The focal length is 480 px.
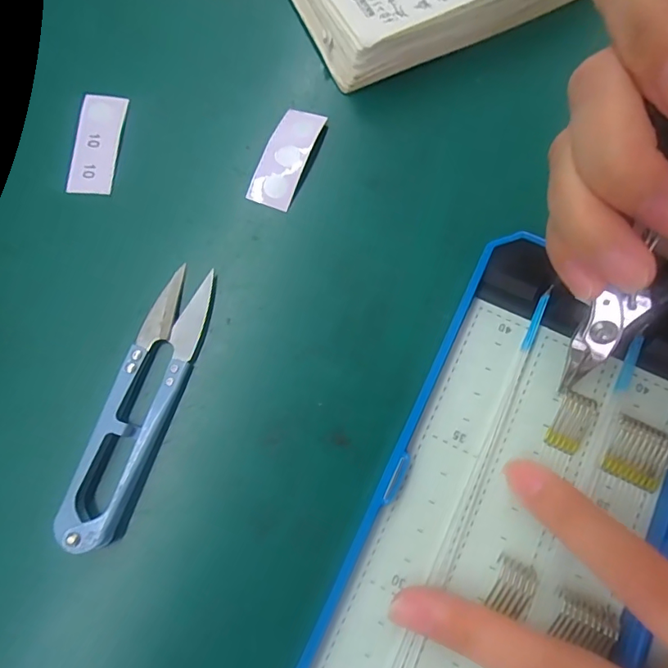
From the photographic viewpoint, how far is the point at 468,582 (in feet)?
0.505

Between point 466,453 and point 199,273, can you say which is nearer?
point 466,453

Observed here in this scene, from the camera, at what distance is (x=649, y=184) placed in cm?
11.2

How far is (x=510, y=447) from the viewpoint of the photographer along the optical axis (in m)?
0.165

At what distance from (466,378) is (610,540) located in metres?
0.064

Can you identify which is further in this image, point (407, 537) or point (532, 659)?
point (407, 537)

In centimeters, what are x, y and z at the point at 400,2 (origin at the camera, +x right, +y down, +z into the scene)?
(2.7, -13.4, 19.2)

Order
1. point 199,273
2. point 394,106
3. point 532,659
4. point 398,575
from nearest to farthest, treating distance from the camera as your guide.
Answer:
point 532,659 → point 398,575 → point 199,273 → point 394,106

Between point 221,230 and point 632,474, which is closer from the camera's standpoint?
point 632,474

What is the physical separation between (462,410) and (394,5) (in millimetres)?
163

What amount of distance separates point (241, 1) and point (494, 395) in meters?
0.210

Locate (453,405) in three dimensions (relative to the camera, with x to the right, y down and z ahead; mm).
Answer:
(42, 25, 169)

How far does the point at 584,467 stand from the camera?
16.2cm

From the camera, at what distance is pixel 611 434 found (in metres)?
0.165

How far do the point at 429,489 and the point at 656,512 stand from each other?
2.92 inches

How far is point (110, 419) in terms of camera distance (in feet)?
0.546

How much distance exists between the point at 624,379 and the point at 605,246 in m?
0.069

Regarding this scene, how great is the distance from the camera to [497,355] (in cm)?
17.3

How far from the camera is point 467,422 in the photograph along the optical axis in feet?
0.548

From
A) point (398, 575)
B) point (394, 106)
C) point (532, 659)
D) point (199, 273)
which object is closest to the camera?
point (532, 659)

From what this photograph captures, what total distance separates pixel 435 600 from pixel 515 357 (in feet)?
0.279

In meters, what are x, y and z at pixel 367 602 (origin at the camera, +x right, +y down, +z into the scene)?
(0.011, 0.086, 0.152)

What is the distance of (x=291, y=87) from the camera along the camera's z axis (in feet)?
0.693
